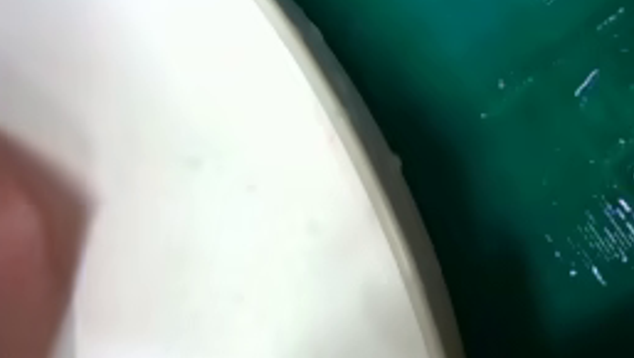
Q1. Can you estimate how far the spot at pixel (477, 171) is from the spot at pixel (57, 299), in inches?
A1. 3 in

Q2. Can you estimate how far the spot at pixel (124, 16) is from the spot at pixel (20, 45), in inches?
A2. 1 in

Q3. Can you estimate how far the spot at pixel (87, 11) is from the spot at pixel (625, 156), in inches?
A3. 3 in

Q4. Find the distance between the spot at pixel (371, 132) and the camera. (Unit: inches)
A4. 4 in

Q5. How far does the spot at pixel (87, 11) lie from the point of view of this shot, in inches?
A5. 5 in

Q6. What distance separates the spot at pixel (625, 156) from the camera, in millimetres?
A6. 85 mm

